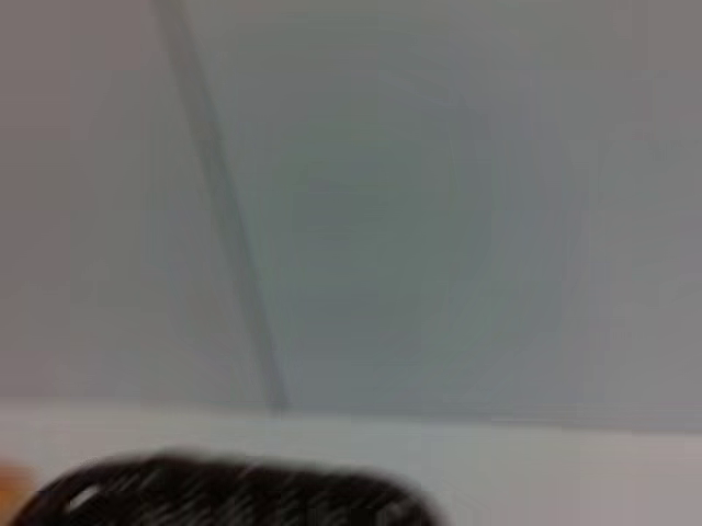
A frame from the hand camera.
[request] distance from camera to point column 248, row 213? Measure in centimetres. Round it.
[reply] 45 centimetres
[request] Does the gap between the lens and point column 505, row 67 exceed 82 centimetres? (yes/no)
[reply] no
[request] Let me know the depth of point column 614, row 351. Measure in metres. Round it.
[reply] 0.44 metres
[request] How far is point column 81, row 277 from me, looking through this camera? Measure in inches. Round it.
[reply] 20 inches
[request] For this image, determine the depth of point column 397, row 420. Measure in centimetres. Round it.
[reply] 51 centimetres
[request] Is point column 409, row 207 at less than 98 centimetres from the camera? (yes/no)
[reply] yes
